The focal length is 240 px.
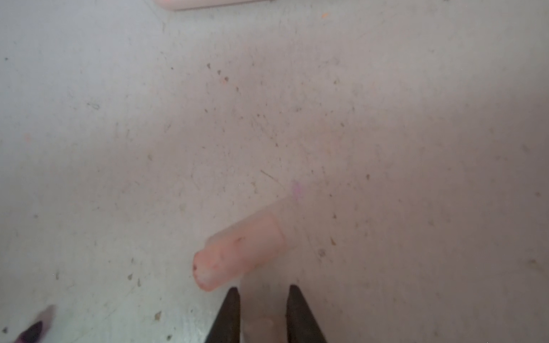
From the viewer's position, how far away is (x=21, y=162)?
0.116 m

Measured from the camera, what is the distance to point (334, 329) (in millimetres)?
98

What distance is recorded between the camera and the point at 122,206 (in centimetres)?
10.9

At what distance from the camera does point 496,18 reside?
104 mm

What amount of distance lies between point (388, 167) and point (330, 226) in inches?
1.29

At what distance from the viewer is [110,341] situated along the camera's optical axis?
0.341 feet

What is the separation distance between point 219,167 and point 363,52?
0.080m

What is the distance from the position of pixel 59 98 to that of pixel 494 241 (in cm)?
20.5

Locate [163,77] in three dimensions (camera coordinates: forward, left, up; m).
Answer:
(0.114, 0.055, 0.044)

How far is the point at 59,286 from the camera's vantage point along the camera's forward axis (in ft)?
0.354

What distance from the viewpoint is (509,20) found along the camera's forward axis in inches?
4.09

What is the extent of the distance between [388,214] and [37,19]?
20.5cm

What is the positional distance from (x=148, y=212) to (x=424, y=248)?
0.384ft

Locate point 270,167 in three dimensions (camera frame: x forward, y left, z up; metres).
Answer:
(0.106, 0.002, 0.002)

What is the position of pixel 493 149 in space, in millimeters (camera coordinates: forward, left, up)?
(100, -85, 8)

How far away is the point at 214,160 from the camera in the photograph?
0.108m

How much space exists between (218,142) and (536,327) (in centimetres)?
13.5

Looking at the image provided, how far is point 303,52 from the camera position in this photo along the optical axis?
0.110 m
